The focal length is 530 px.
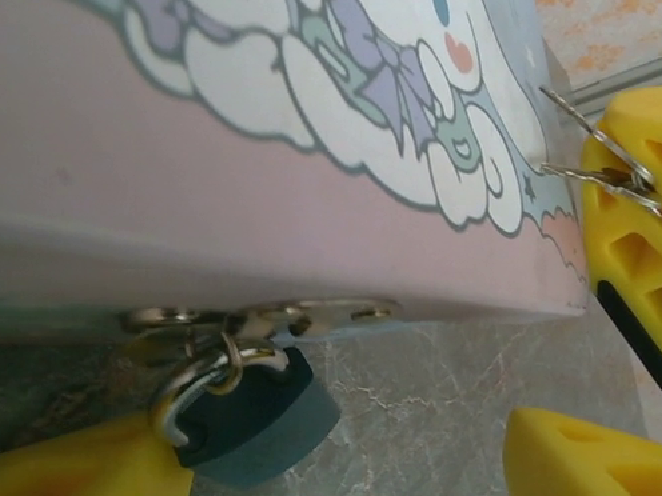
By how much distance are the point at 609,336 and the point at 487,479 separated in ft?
1.035

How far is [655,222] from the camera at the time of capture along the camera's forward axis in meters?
0.106

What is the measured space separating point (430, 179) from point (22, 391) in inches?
3.05

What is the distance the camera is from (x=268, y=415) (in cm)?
8.3

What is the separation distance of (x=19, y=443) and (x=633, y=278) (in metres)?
0.125

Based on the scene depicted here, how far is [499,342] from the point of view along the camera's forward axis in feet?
0.861

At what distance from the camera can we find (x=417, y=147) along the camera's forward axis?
62 mm

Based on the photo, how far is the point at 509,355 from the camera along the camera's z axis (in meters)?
0.268

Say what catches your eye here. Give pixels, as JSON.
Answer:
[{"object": "cartoon tin", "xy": [188, 158]}]

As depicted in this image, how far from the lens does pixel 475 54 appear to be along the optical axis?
8.6 cm

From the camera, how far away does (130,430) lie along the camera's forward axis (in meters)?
0.083

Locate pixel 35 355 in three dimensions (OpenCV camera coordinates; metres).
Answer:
(-0.052, 0.019, 0.093)

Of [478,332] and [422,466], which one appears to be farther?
[478,332]

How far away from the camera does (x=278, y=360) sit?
0.267 ft

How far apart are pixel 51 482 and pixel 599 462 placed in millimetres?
76

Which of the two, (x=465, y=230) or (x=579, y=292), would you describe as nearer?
(x=465, y=230)

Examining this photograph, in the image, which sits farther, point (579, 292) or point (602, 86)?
point (602, 86)

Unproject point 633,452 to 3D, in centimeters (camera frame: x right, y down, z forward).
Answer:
(4.2, 2.9, 7.2)
